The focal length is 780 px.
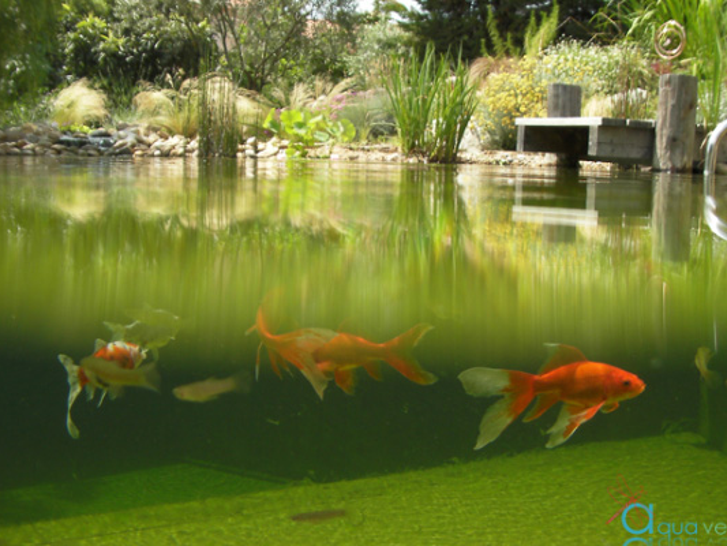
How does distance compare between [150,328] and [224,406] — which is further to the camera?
[150,328]

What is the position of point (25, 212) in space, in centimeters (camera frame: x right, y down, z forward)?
(-105, -19, 242)

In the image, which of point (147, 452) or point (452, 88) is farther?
point (452, 88)

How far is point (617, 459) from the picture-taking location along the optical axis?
727 millimetres

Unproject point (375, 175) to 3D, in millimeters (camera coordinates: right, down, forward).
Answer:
(85, -673, 5355)

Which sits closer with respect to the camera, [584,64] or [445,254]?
[445,254]

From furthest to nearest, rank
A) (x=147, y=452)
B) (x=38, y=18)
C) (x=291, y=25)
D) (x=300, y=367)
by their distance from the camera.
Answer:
(x=291, y=25) > (x=38, y=18) > (x=300, y=367) > (x=147, y=452)

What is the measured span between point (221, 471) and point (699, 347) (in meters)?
0.68

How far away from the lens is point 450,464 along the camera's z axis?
27.8 inches

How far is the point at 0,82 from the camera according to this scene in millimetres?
3568

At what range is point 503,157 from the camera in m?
9.34

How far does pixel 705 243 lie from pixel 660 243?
115mm

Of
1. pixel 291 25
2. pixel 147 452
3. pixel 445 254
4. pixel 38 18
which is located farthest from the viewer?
pixel 291 25

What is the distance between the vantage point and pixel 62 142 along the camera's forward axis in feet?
28.2

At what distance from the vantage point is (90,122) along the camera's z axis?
36.2 feet

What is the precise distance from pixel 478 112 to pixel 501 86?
45cm

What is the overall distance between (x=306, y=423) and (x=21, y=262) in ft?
3.19

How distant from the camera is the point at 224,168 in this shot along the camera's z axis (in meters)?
5.93

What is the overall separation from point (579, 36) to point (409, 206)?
15.4 meters

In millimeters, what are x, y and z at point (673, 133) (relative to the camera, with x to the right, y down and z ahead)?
(2463, -1112, 6148)

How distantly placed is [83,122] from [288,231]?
381 inches

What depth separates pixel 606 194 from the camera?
3972 mm

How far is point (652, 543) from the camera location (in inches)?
22.9
